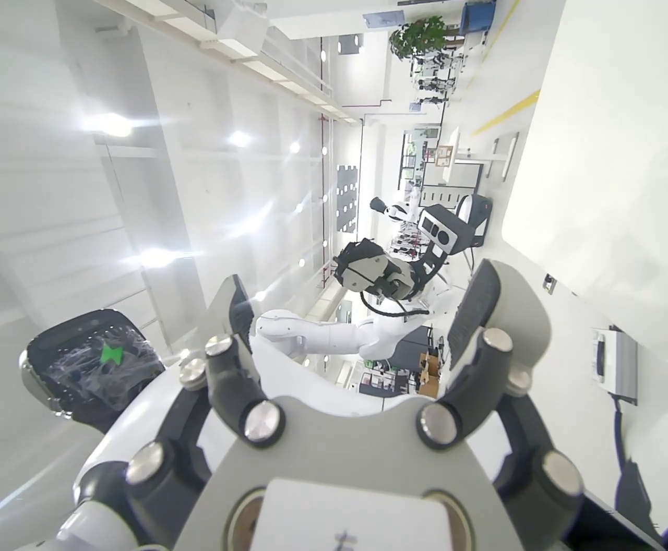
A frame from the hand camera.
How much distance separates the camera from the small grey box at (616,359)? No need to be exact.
Estimated at 0.9 m.
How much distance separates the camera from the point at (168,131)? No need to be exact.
Estimated at 4.0 m.
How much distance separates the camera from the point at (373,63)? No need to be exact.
Estimated at 6.7 m.
